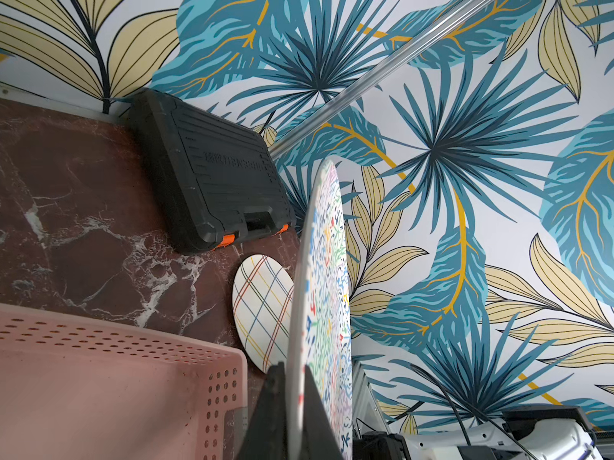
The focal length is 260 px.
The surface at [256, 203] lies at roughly 568 mm from the camera.
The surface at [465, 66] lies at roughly 690 mm from the camera.
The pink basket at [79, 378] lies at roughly 260 mm from the camera.
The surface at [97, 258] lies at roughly 321 mm from the camera.
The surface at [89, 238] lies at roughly 321 mm from the camera.
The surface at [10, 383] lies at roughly 217 mm from the camera.
